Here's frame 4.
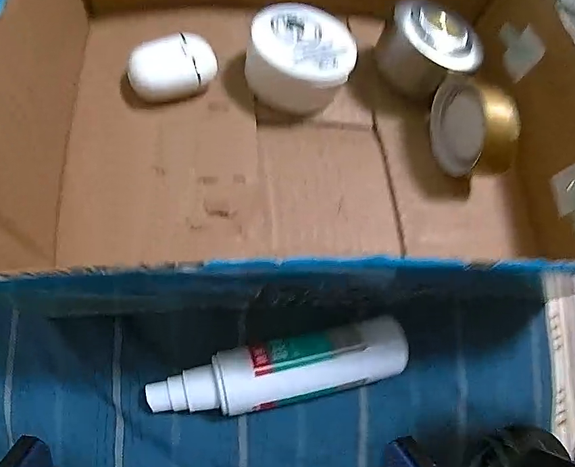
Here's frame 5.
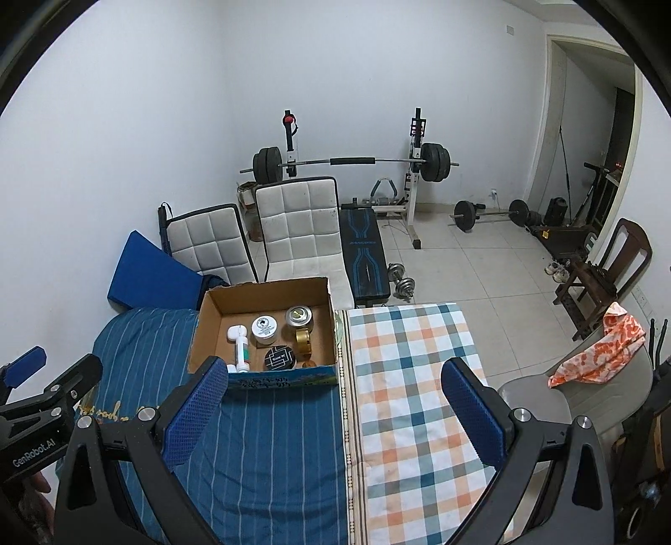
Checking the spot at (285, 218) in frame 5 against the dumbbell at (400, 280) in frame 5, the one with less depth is the spot at (285, 218) in frame 5.
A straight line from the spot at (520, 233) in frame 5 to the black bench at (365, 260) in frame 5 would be 71.9 in long.
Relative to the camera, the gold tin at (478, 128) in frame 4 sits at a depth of 8.4 in.
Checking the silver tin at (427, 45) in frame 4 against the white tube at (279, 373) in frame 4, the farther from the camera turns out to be the silver tin.
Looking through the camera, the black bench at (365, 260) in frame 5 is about 66.4 in away.
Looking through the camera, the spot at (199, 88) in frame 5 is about 42.1 in away.
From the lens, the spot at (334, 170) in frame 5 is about 79.5 in away.
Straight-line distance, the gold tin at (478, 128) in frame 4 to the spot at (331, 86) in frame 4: 3.5 in.
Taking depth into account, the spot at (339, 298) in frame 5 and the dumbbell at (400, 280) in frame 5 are 26.4 in apart.
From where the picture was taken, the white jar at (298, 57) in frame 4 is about 9.0 in away.
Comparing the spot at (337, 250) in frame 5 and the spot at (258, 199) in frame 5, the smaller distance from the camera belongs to the spot at (258, 199) in frame 5.
